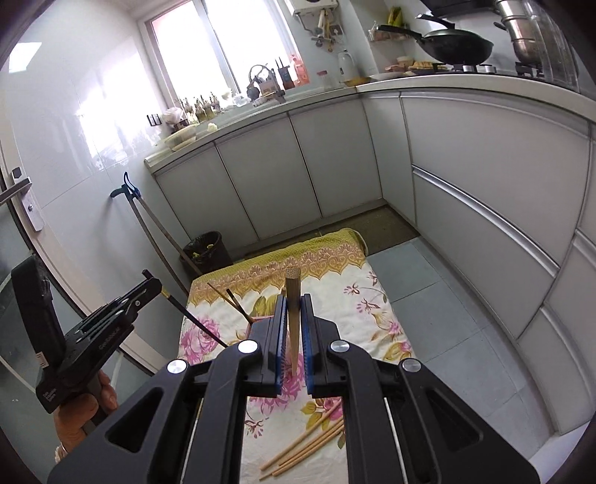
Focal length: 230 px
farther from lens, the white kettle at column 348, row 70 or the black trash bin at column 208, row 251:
white kettle
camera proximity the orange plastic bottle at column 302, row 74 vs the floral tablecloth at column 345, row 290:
floral tablecloth
